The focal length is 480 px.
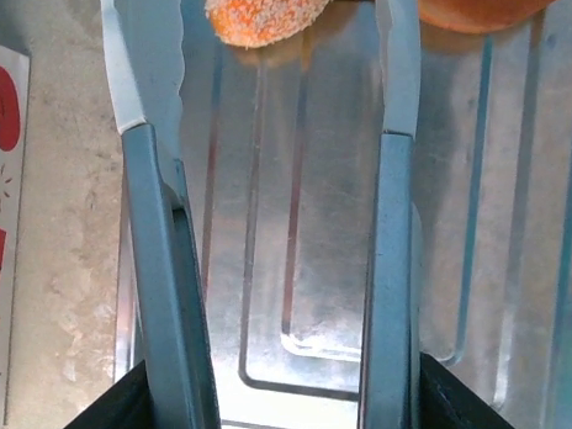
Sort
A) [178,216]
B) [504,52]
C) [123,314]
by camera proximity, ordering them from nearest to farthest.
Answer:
[178,216] < [504,52] < [123,314]

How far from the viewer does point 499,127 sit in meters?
0.229

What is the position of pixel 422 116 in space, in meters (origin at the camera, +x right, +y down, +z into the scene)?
(0.066, -0.047, 0.234)

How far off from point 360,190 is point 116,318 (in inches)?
5.74

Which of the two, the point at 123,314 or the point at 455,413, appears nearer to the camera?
the point at 455,413

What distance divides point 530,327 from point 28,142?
0.276m

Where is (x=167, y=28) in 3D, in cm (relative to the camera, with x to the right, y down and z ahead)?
(-2.8, -4.4, 11.3)

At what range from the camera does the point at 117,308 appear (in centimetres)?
25.7

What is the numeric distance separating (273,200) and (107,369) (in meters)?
0.130

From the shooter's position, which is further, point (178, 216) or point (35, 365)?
point (35, 365)

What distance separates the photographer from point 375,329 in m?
0.083

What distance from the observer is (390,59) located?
0.311 ft

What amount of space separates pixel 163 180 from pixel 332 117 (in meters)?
0.162

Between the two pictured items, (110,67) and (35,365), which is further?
(35,365)

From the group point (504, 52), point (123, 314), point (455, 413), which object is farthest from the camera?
point (123, 314)

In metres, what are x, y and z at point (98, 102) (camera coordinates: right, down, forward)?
(-0.100, -0.059, 0.255)

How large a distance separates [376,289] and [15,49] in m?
0.260

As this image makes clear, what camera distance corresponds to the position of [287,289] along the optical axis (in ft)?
0.808

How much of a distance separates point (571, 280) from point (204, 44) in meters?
0.213

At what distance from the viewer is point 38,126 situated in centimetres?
26.0

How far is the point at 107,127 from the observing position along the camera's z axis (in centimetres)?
25.5

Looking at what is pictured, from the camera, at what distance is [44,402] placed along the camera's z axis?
267mm

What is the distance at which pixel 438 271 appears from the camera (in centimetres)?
23.6
